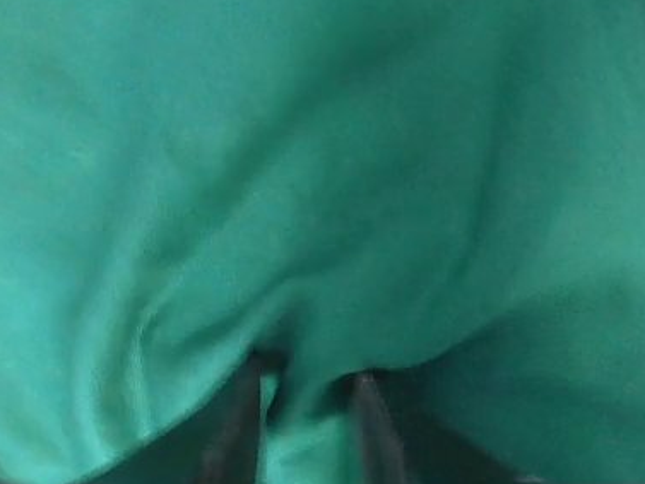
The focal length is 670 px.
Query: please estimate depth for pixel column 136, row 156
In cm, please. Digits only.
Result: 14.2
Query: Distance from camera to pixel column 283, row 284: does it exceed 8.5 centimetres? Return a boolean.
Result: True
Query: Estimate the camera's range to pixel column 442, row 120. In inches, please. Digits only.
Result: 5.0
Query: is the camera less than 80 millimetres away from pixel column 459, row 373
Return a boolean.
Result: False
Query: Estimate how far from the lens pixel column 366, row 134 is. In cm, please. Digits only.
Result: 13.0
